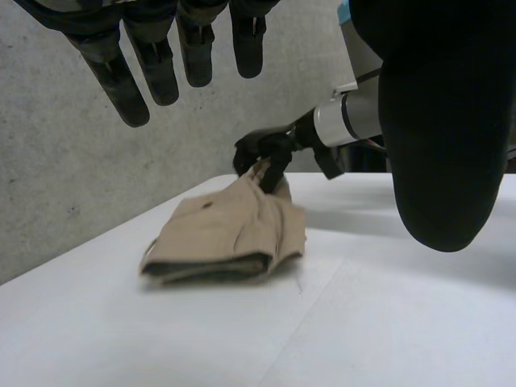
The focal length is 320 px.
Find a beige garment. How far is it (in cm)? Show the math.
Pixel: (230, 234)
Opposite edges: (147, 275), (291, 204)
Size in pixels = √((291 - 147)² + (275 - 204)²) = 161 px
Physical size ≈ 22.8 cm
Distance from the camera = focal length × physical size / size in pixels = 320 × 22.8 / 161 = 45.3 cm
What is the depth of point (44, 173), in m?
0.613
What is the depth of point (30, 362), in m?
0.350
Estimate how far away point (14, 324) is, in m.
0.429
